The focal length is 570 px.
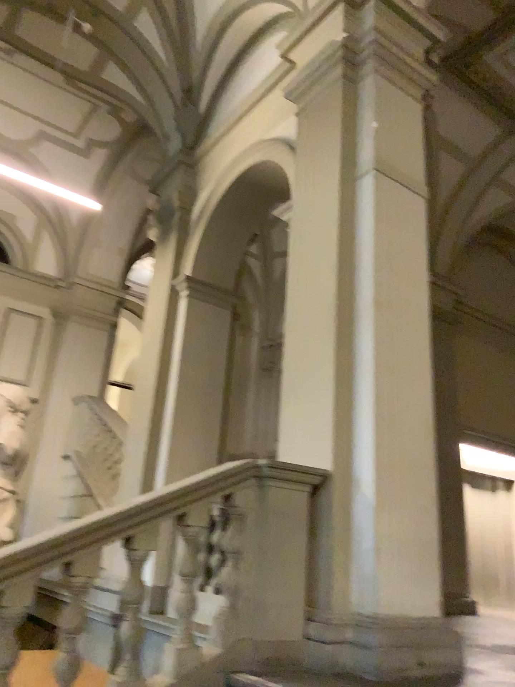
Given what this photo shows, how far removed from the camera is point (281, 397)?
3.90 metres

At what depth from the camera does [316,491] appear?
3.31 meters

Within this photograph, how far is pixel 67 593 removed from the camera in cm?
254

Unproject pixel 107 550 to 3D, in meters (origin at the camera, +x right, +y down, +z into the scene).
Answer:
(-0.71, 0.97, 2.68)

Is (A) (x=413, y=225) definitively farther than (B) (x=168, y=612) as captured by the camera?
Yes

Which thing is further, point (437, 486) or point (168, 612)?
point (437, 486)

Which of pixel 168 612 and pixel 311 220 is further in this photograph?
pixel 311 220

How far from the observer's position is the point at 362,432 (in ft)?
11.1

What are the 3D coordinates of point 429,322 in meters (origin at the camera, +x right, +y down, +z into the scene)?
(1.17, -0.13, 3.93)

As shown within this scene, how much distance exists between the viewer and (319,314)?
12.5ft

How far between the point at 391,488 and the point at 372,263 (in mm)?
1442

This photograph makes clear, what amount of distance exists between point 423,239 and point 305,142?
1221 mm

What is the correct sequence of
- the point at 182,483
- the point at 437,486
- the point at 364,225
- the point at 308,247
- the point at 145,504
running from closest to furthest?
the point at 145,504
the point at 182,483
the point at 437,486
the point at 364,225
the point at 308,247

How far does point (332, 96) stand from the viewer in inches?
174

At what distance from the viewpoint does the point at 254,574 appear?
3020 mm

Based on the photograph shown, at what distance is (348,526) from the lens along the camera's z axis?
3.28 m

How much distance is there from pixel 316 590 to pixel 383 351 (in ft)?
4.85

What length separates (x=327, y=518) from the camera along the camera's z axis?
330cm

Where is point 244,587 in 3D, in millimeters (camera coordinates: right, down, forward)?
(-76, 1279, 2982)

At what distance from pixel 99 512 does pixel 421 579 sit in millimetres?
1915

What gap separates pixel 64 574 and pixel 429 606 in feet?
6.78

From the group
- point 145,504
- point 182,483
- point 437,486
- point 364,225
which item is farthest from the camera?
point 364,225

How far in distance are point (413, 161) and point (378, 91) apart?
0.61 metres
